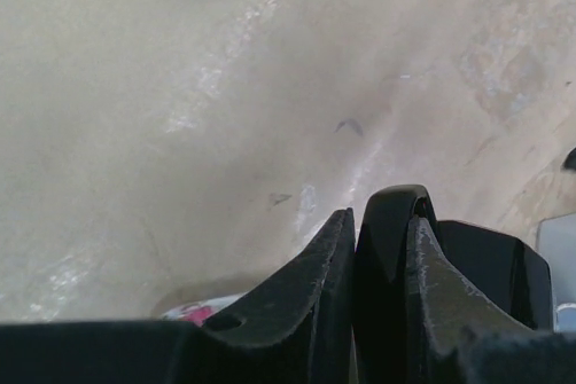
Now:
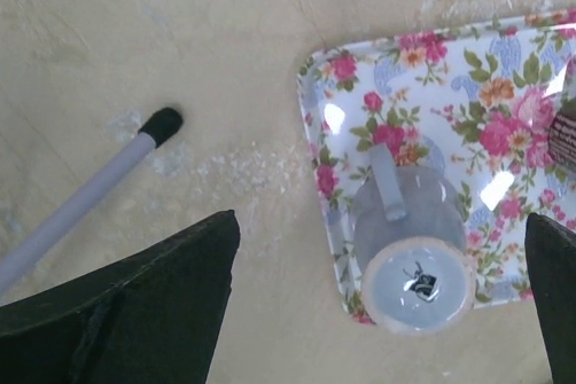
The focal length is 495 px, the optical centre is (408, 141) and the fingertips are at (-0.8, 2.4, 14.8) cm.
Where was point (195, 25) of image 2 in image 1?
[7, 275]
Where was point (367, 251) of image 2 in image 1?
out of view
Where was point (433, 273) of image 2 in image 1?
out of view
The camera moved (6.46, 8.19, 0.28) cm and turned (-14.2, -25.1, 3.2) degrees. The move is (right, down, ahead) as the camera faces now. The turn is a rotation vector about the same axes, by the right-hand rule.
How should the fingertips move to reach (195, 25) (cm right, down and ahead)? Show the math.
Match in image 1: (7, 275)
Lens distortion: small
With the camera's turn undone = (7, 275) rotated by (14.2, 25.1, -3.2) degrees = (296, 146)
Parallax in y = 146 − 25 = 121 px
Pixels from centre = 146 − 141 = 5 px
Depth = (focal length × move down − pixels from centre × move ahead) / parallax = (495 × 8.19 − 5 × 0.28) / 121 = (4054.05 − 1.4) / 121 = 4052.65 / 121 = 33.5 cm
Right of the camera = (x − centre x) × depth / focal length = (195 − 408) × 33.5 / 495 = -14.4 cm
Down from the camera = (y − centre y) × depth / focal length = (25 − 141) × 33.5 / 495 = -7.9 cm
Offset = (right, down, depth) − fingertips = (-14.4, -7.9, 33.5) − (-0.8, 2.4, 14.8) = (-13.6, -10.3, 18.7) cm
Between the fingers? no
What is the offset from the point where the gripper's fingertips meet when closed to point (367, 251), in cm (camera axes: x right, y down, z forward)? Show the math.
Match in image 1: out of view, so can't triangulate
Depth ≈ 29.1 cm
Right of the camera = (x − centre x) × depth / focal length = (367 − 408) × 29.1 / 495 = -2.4 cm
Down from the camera = (y − centre y) × depth / focal length = (251 − 141) × 29.1 / 495 = 6.5 cm
Offset = (right, down, depth) − fingertips = (-2.4, 6.5, 29.1) − (-0.8, 2.4, 14.8) = (-1.6, 4.1, 14.3) cm
Between the fingers? no
